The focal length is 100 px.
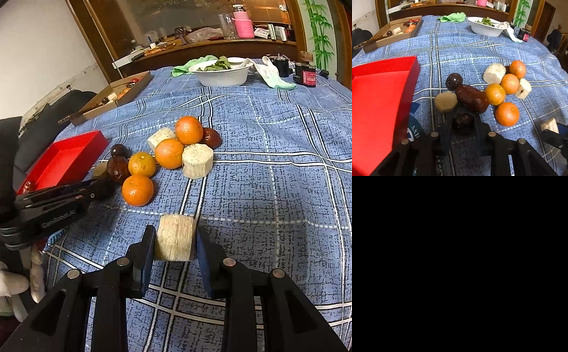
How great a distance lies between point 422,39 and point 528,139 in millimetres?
345

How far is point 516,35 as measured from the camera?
1.288ft

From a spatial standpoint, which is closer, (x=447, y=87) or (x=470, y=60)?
(x=447, y=87)

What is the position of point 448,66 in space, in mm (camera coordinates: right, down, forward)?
(-25, -45, 198)

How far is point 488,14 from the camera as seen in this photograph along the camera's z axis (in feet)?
1.988

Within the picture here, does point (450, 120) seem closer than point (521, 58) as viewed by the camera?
Yes

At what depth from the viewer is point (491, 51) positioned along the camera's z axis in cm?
25.3

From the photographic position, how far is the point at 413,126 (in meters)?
0.116

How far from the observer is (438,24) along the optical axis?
15.45 inches

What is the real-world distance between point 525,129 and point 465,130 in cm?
9.8

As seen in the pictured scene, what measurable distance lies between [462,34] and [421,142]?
11.67 inches

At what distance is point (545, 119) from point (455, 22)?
0.519 metres

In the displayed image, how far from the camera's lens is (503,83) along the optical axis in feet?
0.484

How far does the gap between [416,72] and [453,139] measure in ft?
0.406

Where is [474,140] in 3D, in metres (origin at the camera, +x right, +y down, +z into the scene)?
(0.018, 0.065, 0.110)

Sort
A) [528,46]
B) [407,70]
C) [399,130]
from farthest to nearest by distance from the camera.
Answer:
[528,46] → [407,70] → [399,130]

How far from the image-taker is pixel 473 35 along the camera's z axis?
0.277m

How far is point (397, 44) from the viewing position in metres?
0.238

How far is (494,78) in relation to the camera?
15.8 cm

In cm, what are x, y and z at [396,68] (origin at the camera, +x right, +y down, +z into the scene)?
(-13.1, -3.9, 17.1)

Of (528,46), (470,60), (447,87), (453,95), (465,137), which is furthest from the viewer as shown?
(528,46)

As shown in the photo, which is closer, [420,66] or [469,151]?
[469,151]

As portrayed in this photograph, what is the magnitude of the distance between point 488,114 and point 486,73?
0.068 meters
